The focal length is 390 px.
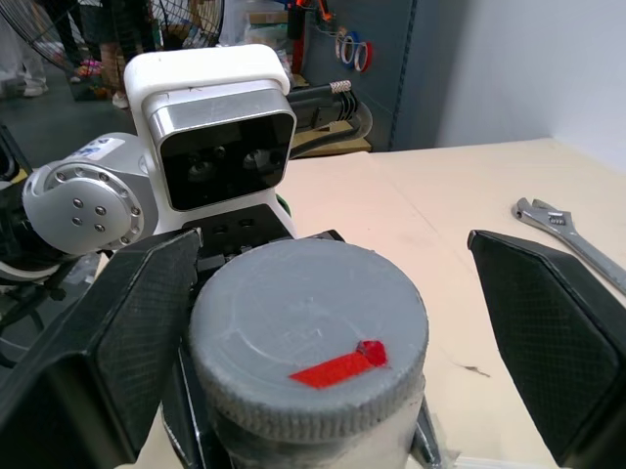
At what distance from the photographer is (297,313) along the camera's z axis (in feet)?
0.25

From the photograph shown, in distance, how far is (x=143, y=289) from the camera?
6.7cm

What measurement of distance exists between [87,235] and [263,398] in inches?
7.56

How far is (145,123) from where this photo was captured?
107mm

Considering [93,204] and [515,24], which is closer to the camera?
[93,204]

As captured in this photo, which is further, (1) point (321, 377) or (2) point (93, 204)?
(2) point (93, 204)

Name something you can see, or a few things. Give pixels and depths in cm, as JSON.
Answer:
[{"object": "round grey screw lid", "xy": [308, 336], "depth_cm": 7.2}]

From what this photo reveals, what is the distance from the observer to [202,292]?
8.4 centimetres

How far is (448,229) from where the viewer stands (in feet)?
1.55

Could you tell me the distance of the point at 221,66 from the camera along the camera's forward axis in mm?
111

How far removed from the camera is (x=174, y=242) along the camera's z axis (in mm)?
81

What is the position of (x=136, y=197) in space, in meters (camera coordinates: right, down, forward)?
(-0.091, -0.018, 0.208)

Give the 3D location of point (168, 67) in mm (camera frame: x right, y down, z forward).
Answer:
(-38, -45, 107)

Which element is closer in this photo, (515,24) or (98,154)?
(98,154)

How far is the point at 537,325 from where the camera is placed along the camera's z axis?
2.84 inches

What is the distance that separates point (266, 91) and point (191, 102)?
2.2 centimetres

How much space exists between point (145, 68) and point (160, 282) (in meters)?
0.06

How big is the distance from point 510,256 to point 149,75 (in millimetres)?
100
